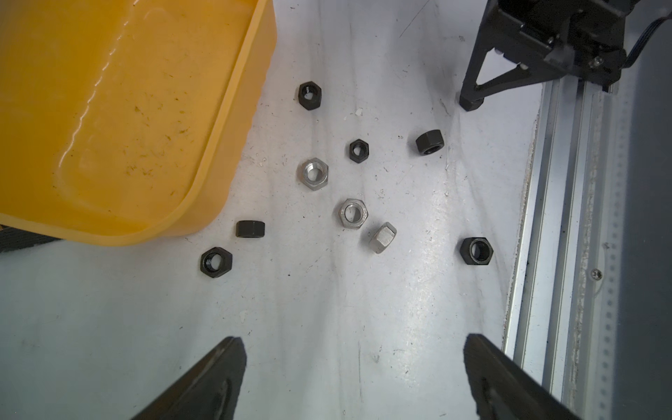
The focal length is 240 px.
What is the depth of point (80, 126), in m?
0.20
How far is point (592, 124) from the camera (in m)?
0.26
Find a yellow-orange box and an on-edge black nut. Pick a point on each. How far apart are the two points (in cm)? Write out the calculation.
Yellow-orange box: at (126, 109), depth ≈ 20.5 cm
On-edge black nut: at (429, 142), depth ≈ 21.1 cm
Difference across the image ≈ 26.7 cm
Depth difference = 21.1 - 20.5 = 0.6 cm
Distance = √(difference across the image² + depth difference²) = √(26.7² + 0.6²) = 26.7 cm
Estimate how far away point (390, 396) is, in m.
0.20
